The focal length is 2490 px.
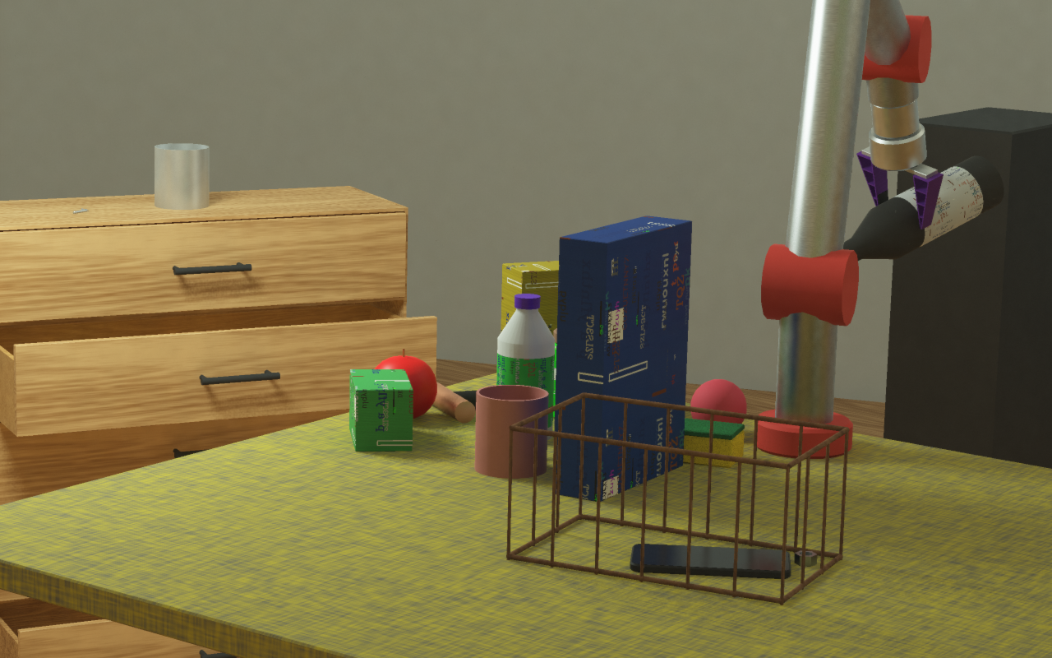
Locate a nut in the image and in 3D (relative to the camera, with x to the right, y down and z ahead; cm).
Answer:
(809, 558), at (27.6, 22.4, 243.3)

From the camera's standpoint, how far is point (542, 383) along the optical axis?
2.889 metres

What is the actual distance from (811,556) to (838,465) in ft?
1.329

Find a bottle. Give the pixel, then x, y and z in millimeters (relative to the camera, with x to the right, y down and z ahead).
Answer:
(952,210), at (574, -160, 3362)

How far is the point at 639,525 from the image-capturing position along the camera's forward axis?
255.0 centimetres

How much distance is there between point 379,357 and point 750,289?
2.384m

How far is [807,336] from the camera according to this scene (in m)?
2.846

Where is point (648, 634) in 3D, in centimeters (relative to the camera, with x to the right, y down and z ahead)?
(10.9, 27.2, 221.8)

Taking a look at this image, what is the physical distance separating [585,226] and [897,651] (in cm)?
421.5

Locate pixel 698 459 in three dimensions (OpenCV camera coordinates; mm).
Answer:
(194, 147, 2812)

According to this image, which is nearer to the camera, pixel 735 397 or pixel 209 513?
pixel 209 513

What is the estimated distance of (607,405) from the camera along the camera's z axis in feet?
8.652

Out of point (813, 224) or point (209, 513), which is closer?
point (209, 513)

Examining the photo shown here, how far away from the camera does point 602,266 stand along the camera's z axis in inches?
102.36

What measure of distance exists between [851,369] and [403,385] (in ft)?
11.434

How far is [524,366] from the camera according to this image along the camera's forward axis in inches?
113.32

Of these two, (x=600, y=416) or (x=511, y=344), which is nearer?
(x=600, y=416)

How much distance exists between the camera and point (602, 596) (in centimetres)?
232.4

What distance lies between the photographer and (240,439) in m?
4.077
